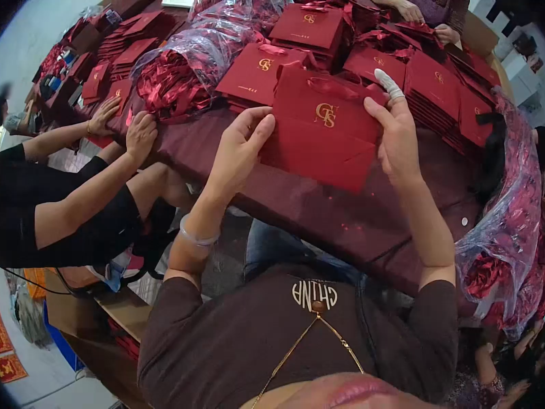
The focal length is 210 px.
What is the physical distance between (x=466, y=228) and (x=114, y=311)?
3.836 ft

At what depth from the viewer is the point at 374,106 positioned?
213 mm

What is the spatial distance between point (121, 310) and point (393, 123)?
3.142ft

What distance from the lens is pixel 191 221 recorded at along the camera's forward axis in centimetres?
28.6

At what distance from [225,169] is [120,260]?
0.69 m

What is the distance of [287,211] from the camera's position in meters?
0.41

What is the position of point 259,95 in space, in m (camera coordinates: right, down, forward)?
(-0.024, -0.202, 0.350)

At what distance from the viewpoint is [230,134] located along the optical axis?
0.816ft

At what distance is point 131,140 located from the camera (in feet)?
1.37

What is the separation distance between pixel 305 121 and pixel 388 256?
1.032 ft

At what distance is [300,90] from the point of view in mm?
243

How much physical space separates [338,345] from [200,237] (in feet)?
0.78

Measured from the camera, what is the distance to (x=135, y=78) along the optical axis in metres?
0.44

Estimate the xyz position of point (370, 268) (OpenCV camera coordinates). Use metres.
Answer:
(0.201, 0.130, 0.380)

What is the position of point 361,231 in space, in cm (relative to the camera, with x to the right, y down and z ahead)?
(17.2, 5.2, 37.6)

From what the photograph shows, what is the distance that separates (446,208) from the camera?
366mm

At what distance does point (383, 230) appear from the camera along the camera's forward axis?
14.43 inches
